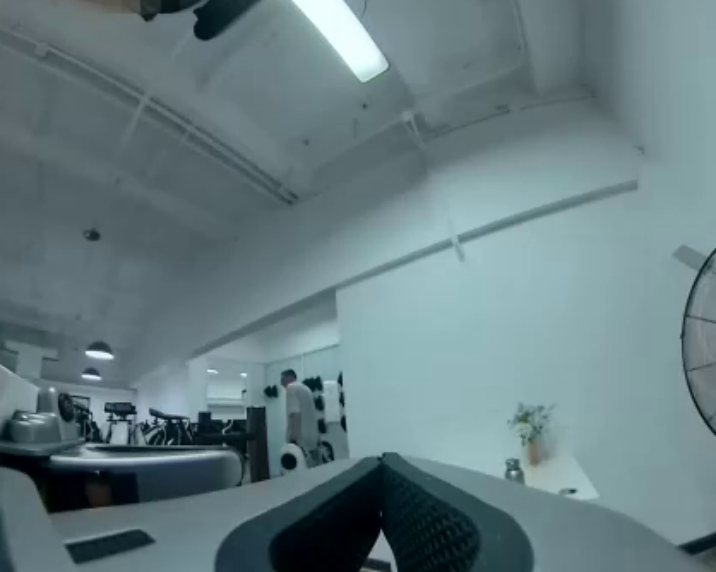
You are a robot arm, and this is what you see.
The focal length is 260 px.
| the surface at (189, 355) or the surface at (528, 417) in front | The surface at (528, 417) |
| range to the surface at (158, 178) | 2.6 m |
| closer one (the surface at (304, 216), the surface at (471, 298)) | The surface at (471, 298) |
